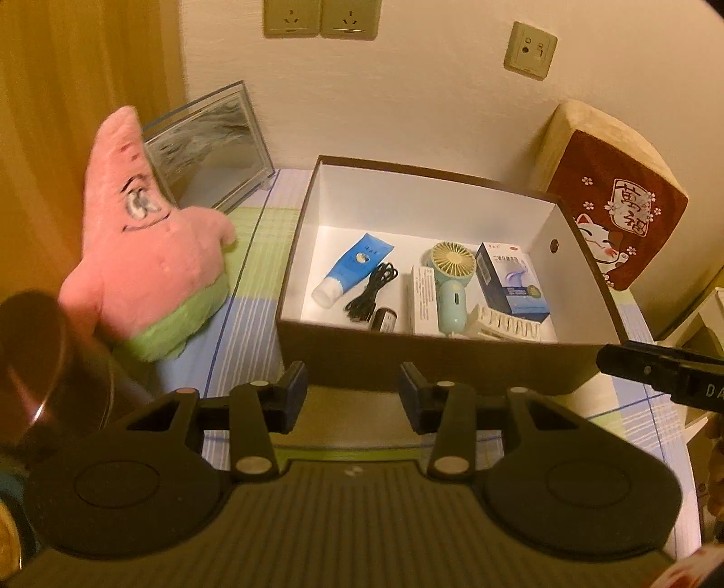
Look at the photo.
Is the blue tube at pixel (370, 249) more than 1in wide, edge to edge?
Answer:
Yes
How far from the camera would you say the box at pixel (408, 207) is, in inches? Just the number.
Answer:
17.4
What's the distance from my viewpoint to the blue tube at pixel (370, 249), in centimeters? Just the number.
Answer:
45.1
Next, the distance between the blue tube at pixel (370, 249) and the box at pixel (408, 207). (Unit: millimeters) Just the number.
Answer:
77
